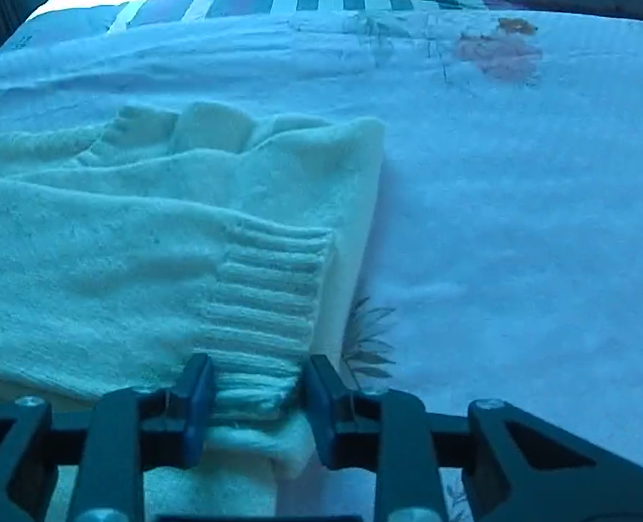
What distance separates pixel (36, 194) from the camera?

~22.1 cm

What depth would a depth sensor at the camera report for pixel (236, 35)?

~34.0 cm

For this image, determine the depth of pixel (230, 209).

~21.7 cm

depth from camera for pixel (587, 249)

~20.2 cm

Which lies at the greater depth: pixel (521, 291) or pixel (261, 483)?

pixel (521, 291)

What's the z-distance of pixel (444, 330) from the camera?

~18.2 cm

